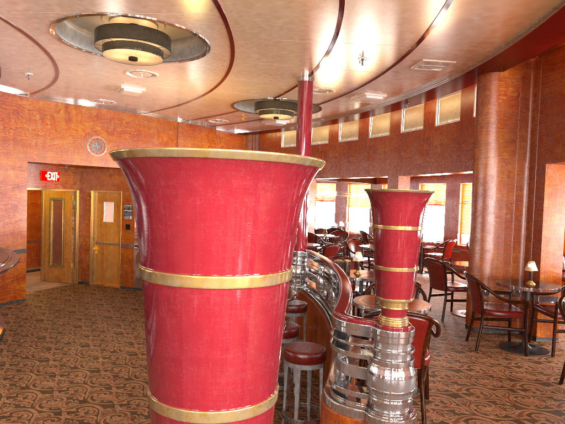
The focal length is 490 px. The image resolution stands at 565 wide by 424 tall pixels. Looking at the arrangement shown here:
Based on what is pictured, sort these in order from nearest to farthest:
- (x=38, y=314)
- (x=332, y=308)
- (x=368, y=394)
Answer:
1. (x=368, y=394)
2. (x=332, y=308)
3. (x=38, y=314)

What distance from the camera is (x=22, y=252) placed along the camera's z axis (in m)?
8.52

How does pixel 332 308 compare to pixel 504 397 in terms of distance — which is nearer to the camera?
pixel 504 397

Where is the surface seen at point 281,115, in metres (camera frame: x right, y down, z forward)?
(-0.01, -1.84, 8.75)

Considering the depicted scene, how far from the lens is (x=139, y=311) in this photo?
8131 millimetres

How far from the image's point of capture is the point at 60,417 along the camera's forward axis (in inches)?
167

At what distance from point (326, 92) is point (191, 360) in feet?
23.5

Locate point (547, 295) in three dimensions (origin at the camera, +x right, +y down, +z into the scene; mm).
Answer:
(3030, 873, 5604)

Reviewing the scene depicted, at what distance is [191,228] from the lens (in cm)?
77

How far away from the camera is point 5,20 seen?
4768mm

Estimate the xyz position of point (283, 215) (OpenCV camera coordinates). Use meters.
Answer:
(0.00, -0.01, 0.82)

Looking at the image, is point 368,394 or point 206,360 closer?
point 206,360

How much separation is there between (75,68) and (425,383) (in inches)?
228

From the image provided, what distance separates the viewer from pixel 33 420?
4.15 m

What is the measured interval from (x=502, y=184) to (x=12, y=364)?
6059 mm

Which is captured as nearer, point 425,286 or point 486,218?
point 486,218

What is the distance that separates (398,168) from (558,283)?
3.99m

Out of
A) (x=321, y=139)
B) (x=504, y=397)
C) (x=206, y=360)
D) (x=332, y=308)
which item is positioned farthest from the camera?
(x=321, y=139)

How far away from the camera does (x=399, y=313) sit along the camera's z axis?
8.88ft

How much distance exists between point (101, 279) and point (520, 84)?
855cm

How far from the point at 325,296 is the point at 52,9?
3982 millimetres

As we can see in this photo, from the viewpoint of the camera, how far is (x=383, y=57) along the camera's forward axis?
5.60m

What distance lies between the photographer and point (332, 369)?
3.18 meters
